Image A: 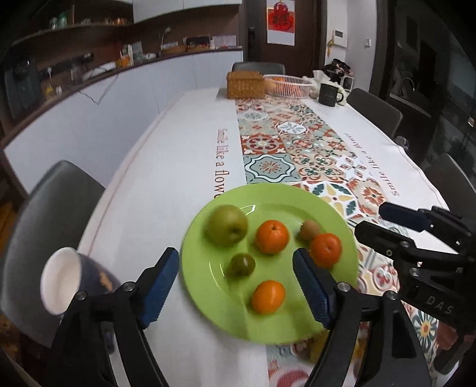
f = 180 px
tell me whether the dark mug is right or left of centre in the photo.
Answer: right
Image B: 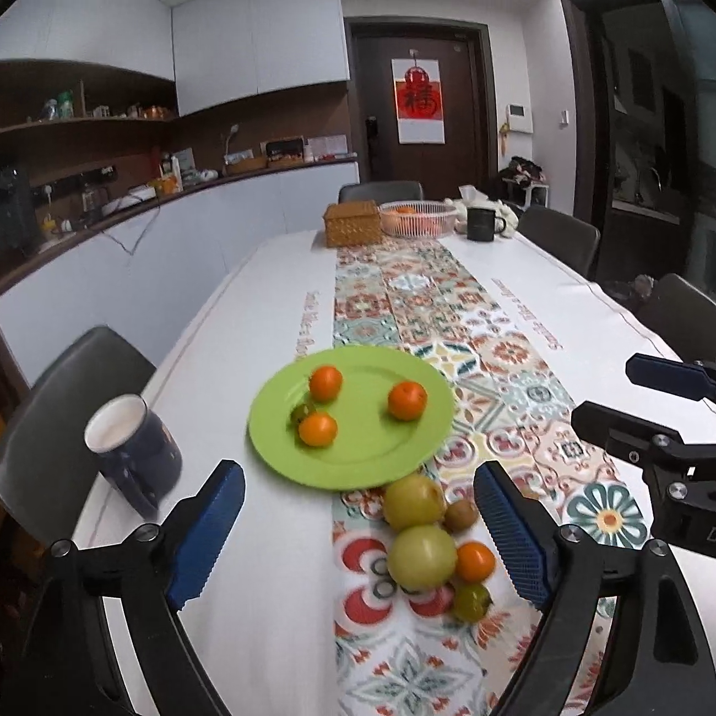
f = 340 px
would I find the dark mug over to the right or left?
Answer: left
